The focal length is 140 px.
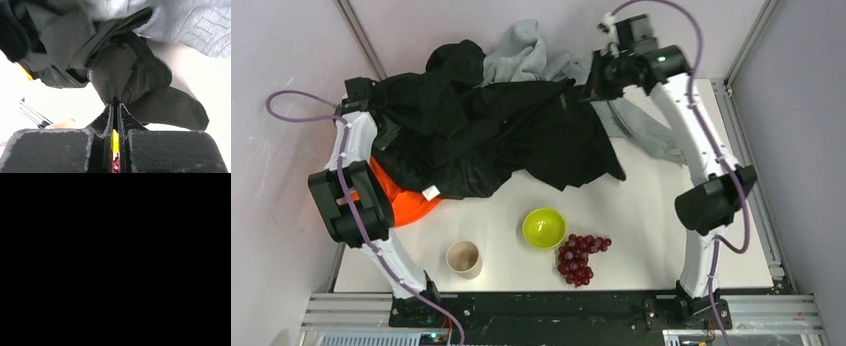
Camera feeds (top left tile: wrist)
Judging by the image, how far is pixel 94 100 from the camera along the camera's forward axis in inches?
20.52

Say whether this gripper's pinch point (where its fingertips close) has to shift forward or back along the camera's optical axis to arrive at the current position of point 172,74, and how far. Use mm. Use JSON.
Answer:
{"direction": "forward", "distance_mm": 233}

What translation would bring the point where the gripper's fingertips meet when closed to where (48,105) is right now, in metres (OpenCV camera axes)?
(-0.309, 0.090, 0.500)

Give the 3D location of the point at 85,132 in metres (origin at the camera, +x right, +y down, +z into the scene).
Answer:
(-0.008, 0.012, 0.034)

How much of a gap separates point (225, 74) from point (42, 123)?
733 millimetres

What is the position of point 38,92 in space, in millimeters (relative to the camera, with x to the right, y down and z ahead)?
(-367, 48, 671)

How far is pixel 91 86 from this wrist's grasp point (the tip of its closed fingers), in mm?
380

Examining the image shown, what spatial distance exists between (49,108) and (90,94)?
249 millimetres

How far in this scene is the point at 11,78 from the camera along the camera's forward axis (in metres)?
0.704

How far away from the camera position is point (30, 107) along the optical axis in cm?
72.0

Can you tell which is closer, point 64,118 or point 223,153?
point 223,153

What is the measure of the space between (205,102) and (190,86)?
5.4cm

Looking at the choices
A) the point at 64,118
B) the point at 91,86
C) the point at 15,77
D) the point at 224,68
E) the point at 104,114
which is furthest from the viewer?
the point at 15,77

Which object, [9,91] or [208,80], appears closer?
[208,80]

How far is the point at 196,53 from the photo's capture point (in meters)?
0.351

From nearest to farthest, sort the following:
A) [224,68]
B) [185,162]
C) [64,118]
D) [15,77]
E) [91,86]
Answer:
[185,162], [224,68], [91,86], [64,118], [15,77]

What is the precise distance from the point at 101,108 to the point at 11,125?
62.5 centimetres

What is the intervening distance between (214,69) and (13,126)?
0.989m

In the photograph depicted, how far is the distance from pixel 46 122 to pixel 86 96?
291 millimetres

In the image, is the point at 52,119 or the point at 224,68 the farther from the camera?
the point at 52,119

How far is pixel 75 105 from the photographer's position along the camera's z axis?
1.872ft

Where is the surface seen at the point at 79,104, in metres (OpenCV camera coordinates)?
(-0.145, 0.087, 0.559)

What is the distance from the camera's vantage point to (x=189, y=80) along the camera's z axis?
365 millimetres

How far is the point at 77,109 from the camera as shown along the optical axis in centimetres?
56.9

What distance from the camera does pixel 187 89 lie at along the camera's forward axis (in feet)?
1.214

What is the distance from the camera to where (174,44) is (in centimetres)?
37.2

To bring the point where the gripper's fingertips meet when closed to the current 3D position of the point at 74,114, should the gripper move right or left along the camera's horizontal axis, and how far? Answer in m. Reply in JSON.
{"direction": "left", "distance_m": 0.168}
